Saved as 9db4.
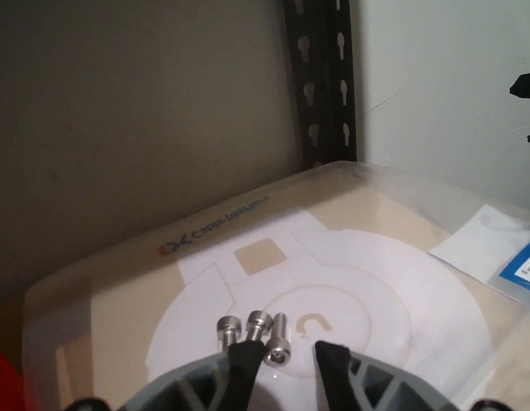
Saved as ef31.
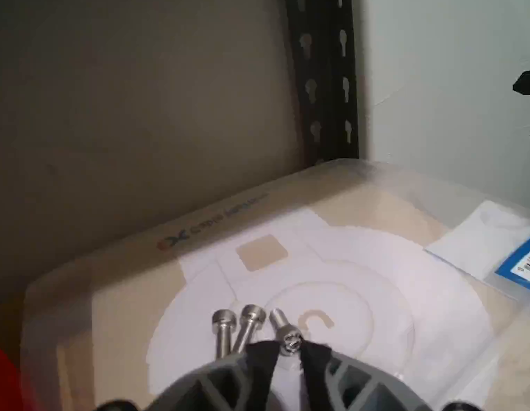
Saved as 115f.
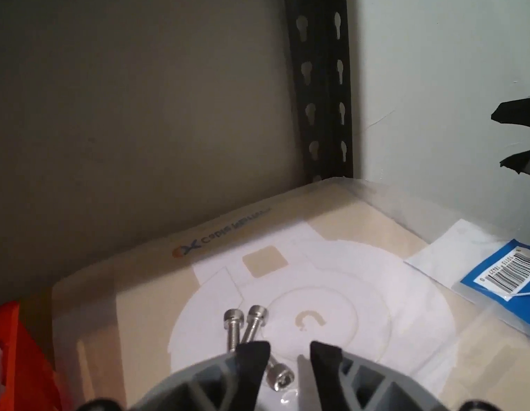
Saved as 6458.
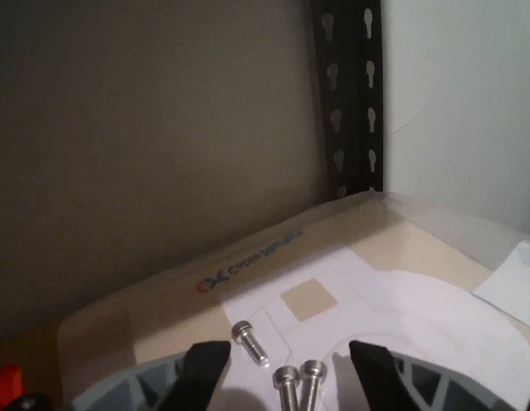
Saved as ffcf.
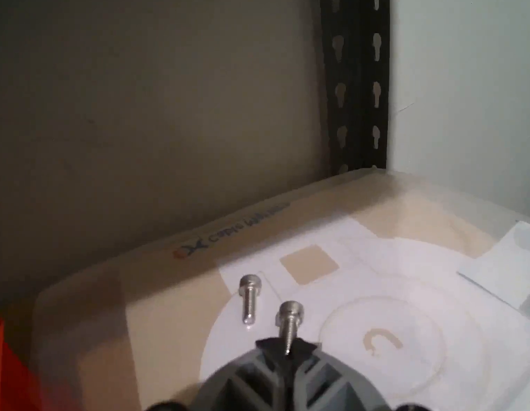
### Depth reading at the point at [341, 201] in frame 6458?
Approx. 264 mm.

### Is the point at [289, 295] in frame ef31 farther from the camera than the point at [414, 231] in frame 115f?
No.

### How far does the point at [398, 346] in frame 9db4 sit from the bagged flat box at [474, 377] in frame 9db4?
Approx. 27 mm.

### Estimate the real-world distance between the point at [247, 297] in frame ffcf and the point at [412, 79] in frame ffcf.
Approx. 300 mm.

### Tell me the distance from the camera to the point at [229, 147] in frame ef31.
Approx. 311 mm.

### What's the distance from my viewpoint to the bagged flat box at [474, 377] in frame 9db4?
Approx. 96 mm.

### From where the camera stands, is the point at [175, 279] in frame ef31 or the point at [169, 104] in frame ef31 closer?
The point at [175, 279] in frame ef31.

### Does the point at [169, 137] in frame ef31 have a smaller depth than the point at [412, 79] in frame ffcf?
Yes.

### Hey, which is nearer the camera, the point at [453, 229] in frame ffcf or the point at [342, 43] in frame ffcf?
The point at [453, 229] in frame ffcf.

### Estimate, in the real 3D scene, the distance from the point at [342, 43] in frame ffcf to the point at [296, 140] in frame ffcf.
Approx. 87 mm.

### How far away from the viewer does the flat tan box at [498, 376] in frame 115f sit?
Approx. 111 mm.

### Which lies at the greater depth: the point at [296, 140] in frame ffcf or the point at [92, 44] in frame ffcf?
The point at [296, 140] in frame ffcf.

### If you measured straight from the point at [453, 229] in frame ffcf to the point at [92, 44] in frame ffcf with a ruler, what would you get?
Approx. 246 mm.

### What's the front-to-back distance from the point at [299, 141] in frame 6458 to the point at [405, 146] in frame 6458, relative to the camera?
Approx. 59 mm.

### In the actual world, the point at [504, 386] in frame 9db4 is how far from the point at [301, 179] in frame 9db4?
Approx. 185 mm.

